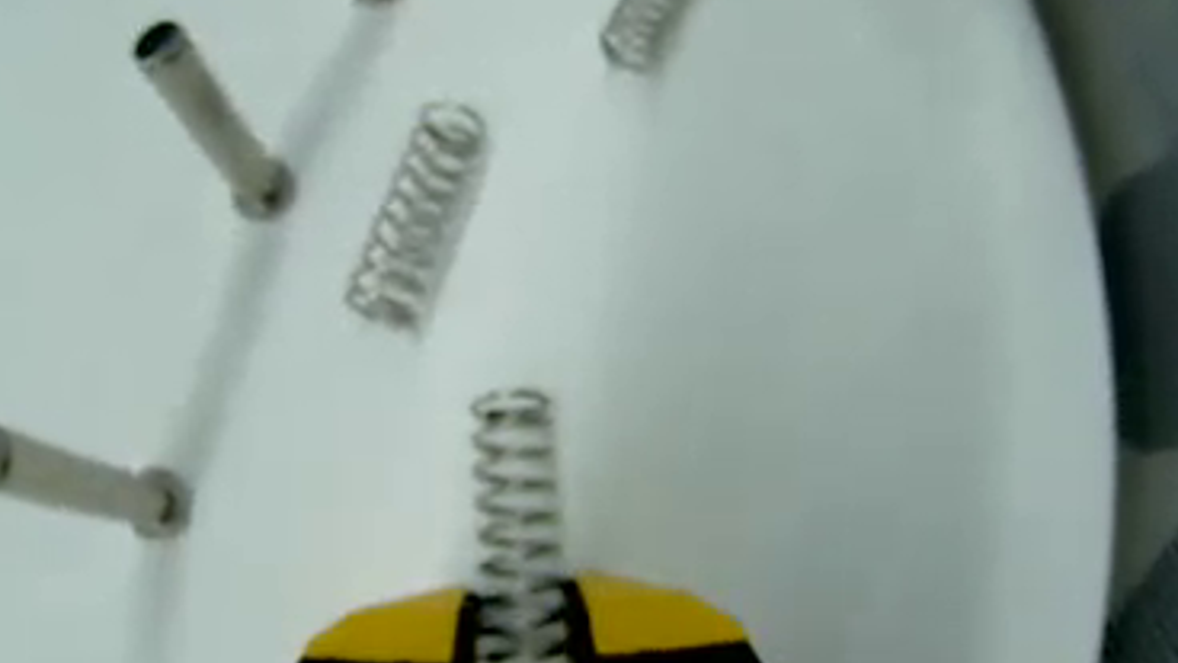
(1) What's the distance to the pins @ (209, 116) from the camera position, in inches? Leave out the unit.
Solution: 5.1
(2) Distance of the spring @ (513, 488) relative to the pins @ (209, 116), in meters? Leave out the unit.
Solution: 0.098
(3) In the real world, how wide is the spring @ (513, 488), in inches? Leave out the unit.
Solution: 0.7
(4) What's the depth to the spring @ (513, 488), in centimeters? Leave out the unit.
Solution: 12.9
